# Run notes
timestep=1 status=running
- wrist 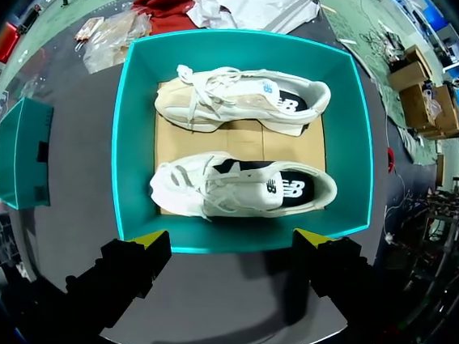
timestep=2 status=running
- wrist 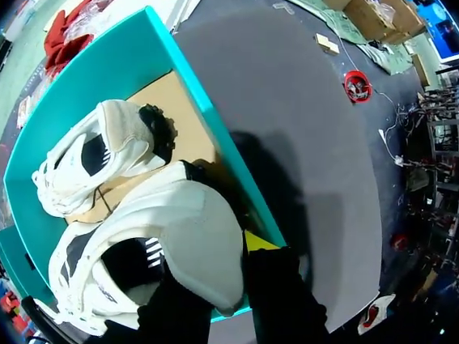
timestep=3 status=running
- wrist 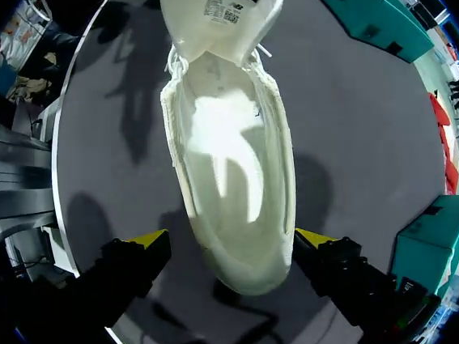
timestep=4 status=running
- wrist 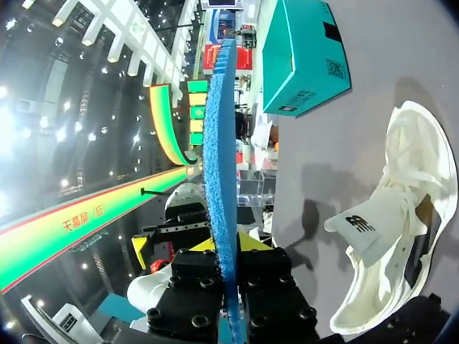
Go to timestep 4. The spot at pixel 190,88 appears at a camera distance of 695cm.
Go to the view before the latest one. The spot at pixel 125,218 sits 19cm from the camera.
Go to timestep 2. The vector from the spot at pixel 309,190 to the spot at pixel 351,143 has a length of 13cm.
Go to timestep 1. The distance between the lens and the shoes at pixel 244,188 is 23cm.
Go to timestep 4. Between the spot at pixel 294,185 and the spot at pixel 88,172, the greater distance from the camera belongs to the spot at pixel 88,172.
